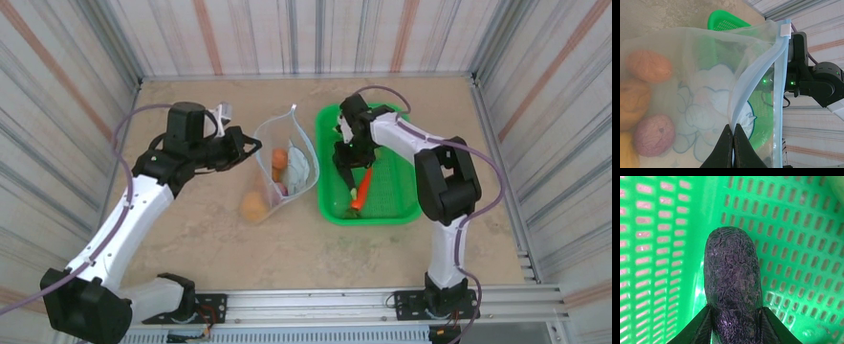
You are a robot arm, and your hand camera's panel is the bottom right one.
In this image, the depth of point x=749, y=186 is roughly 94 mm.
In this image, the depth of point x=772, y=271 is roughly 106 mm.
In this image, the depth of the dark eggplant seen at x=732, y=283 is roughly 81 mm.
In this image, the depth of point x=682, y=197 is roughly 90 mm.
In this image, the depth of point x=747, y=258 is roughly 84 mm.
